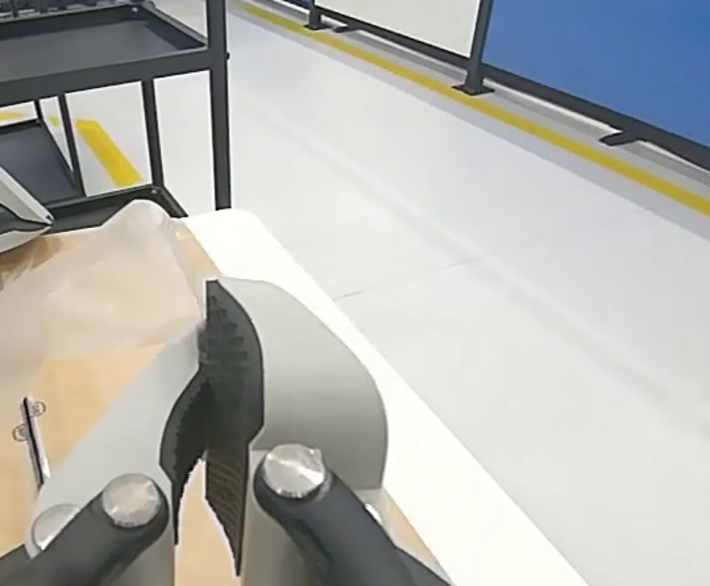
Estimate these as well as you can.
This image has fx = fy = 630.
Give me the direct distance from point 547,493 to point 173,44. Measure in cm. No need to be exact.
They're about 99 cm apart.

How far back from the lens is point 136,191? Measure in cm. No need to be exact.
It's roughly 124 cm from the lens.

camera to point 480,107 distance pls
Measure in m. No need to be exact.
2.78 m.

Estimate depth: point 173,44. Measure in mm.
About 876 mm.

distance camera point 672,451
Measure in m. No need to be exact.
Around 1.35 m.

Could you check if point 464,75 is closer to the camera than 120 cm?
No

